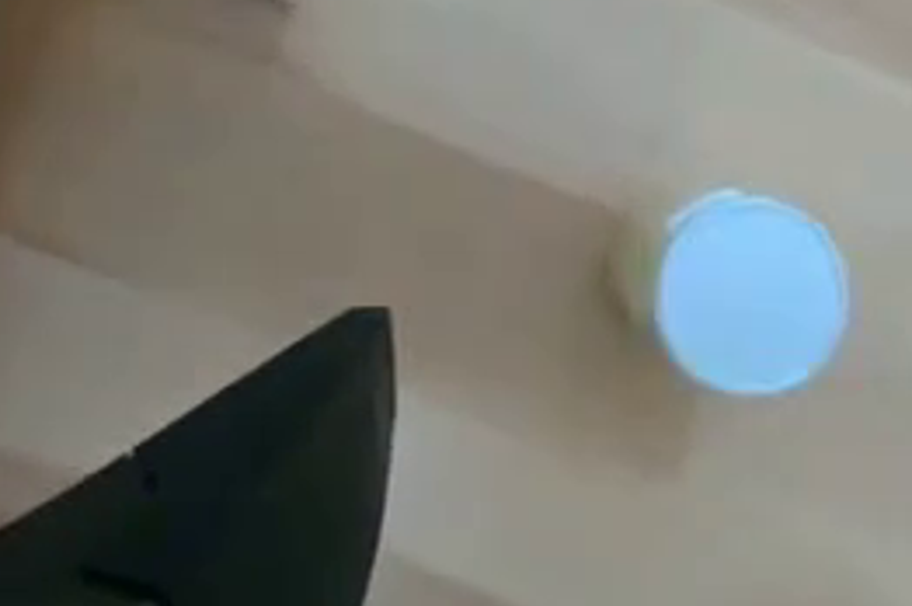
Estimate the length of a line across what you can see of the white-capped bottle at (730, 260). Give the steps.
Physical size ≈ 2.7 cm
Opposite edges: (730, 189), (730, 391)
Size in the image = 391 - 189 = 202 px
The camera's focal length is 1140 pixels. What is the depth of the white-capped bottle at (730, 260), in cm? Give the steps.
Distance from the camera = focal length × physical size / size in the image = 1140 × 2.7 / 202 = 15.2 cm
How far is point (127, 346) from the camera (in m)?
0.203
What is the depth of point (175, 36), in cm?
20.5
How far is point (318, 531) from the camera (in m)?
0.082
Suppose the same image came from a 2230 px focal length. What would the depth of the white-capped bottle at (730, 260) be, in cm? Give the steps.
Distance from the camera = focal length × physical size / size in the image = 2230 × 2.7 / 202 = 29.8 cm
